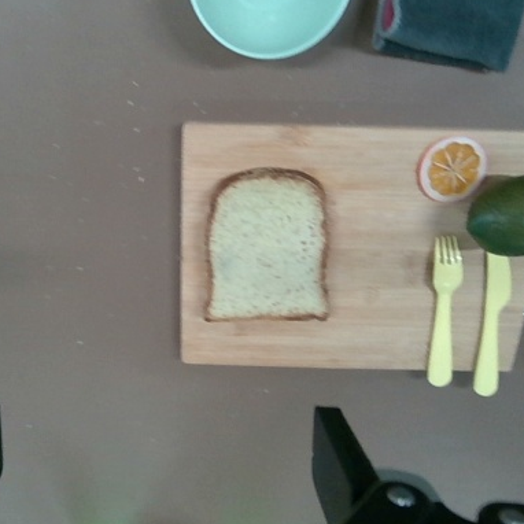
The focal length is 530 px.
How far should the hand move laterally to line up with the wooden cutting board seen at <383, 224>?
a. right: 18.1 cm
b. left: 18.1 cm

a

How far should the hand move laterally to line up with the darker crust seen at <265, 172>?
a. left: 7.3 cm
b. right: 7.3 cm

b

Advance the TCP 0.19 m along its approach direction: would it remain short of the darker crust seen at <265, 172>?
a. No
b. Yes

b

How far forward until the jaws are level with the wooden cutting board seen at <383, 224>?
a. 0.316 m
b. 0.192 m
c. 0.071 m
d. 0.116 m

a

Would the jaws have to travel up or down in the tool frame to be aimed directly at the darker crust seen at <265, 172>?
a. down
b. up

b

